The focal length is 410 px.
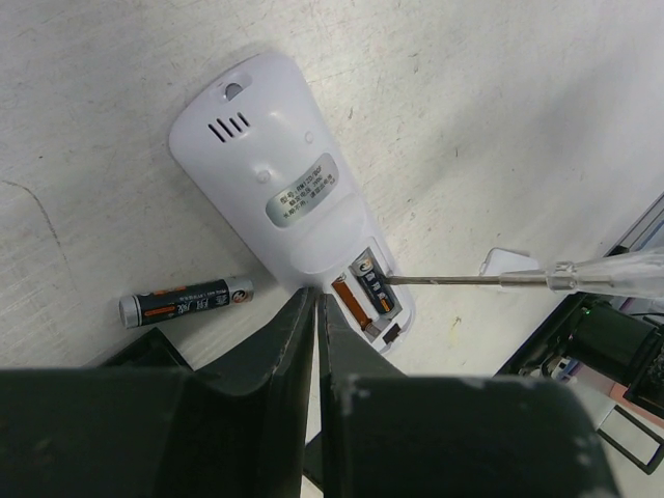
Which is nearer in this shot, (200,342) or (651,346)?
(200,342)

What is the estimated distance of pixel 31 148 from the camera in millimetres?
98

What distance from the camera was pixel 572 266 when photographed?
11.4 cm

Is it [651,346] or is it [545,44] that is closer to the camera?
[545,44]

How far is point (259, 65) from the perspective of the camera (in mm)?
108

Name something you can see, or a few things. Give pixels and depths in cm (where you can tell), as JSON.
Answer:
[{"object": "white plastic remote", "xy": [272, 176], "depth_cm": 11.7}, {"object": "clear-handled screwdriver", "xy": [560, 274]}, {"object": "slim dark battery", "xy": [376, 296], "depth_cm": 16.9}]

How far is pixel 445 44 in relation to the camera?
0.547ft

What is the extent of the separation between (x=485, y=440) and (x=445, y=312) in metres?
0.229

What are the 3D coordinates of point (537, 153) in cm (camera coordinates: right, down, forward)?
(12.6, -6.1, 24.6)

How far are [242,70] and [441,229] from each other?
5.52 inches

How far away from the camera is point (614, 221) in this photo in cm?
38.3

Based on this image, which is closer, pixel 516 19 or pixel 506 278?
pixel 506 278

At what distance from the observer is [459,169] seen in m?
0.205

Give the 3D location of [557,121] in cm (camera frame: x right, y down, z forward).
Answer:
(13.9, -8.0, 24.7)

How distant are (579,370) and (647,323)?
0.141 metres

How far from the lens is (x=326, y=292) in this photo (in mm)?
151

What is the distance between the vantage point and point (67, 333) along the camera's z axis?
11.9 centimetres

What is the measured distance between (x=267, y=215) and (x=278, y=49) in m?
0.052
